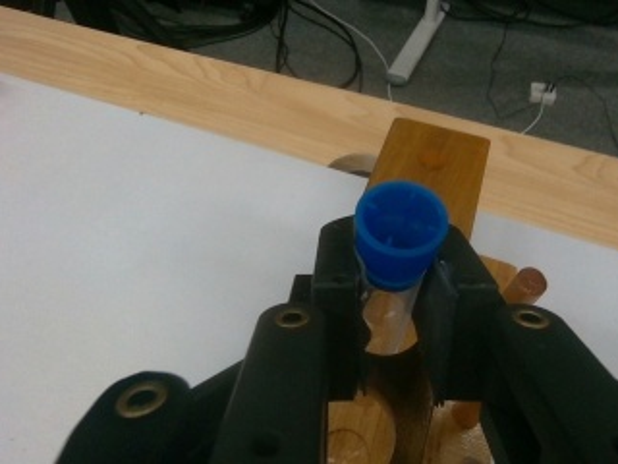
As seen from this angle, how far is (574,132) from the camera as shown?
1.15 meters

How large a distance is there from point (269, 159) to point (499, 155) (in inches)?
6.12

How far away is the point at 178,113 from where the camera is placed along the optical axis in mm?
322

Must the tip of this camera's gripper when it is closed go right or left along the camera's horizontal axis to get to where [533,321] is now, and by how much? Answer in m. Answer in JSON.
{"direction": "right", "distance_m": 0.019}

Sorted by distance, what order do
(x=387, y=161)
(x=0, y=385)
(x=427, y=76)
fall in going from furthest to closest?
(x=427, y=76)
(x=0, y=385)
(x=387, y=161)

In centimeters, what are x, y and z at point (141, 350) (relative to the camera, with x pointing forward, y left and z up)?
(19.6, 7.5, -5.4)

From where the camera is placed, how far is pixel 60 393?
0.19 meters

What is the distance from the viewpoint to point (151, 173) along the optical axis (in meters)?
0.26

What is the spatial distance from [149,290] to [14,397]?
0.07 metres

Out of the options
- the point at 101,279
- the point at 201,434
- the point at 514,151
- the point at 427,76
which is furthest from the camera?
the point at 427,76

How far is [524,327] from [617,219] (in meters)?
0.24

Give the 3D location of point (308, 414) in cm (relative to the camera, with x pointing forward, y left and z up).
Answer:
(5.0, 0.0, -2.2)

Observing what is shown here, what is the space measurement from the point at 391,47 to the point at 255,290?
142.4 cm

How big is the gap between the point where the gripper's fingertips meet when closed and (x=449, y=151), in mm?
52

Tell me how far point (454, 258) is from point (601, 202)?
0.23 metres

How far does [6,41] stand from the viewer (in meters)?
0.39

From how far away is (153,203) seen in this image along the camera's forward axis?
0.24 metres

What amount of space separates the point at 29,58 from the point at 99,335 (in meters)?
0.29

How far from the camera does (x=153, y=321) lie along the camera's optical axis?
8.02 inches

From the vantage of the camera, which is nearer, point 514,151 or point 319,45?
point 514,151

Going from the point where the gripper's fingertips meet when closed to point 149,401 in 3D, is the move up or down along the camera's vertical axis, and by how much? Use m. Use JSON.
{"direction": "down", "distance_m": 0.016}

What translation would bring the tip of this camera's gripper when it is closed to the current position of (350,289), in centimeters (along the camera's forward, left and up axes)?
(-3.7, 1.1, -0.4)

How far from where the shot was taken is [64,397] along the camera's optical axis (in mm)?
187

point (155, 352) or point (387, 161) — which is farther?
point (155, 352)

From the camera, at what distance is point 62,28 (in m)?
0.40

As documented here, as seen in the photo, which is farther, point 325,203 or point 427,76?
point 427,76

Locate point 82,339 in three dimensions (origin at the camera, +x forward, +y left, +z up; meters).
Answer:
(0.201, 0.103, -0.049)
